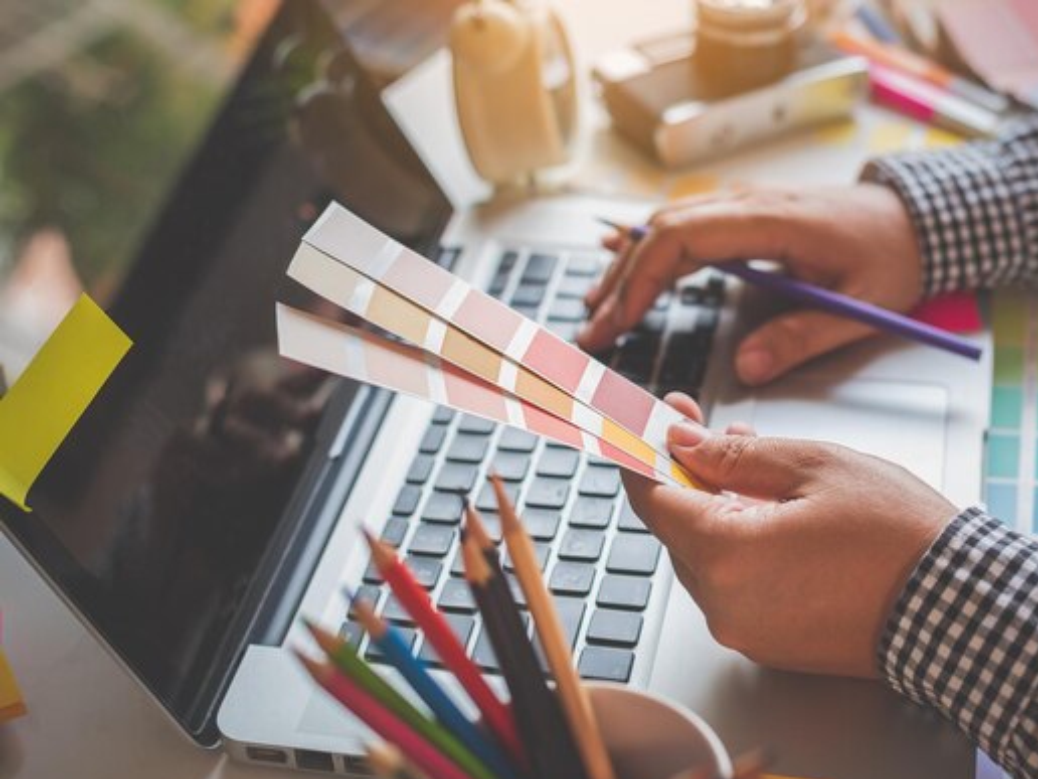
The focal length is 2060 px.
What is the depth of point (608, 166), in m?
1.175
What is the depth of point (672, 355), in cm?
101.0
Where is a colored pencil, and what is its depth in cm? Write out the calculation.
Pixel: (833, 304)
Endpoints: (600, 220), (982, 353)
Size in pixels = √((982 - 600)² + (353 - 220)²) = 404 px
Real size ≈ 19.4 cm
Depth = focal length · real size / size in pixels = 2060 · 19.4 / 404 = 98.9 cm
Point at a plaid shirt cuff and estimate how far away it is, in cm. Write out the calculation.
Pixel: (984, 627)
Endpoints: (948, 717), (1020, 538)
Size in pixels = √((1020 - 948)² + (717 - 538)²) = 193 px
Real size ≈ 7.5 cm
Depth = focal length · real size / size in pixels = 2060 · 7.5 / 193 = 80.1 cm
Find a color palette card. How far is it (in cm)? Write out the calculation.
Pixel: (479, 337)
Endpoints: (306, 236), (688, 478)
Size in pixels = √((688 - 306)² + (478 - 236)²) = 452 px
Real size ≈ 18.2 cm
Depth = focal length · real size / size in pixels = 2060 · 18.2 / 452 = 82.9 cm
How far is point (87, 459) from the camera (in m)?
0.826
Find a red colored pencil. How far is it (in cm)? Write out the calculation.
Pixel: (447, 647)
Endpoints: (365, 530), (526, 765)
Size in pixels = √((526 - 365)² + (765 - 530)²) = 285 px
Real size ≈ 9.1 cm
Depth = focal length · real size / size in pixels = 2060 · 9.1 / 285 = 65.8 cm
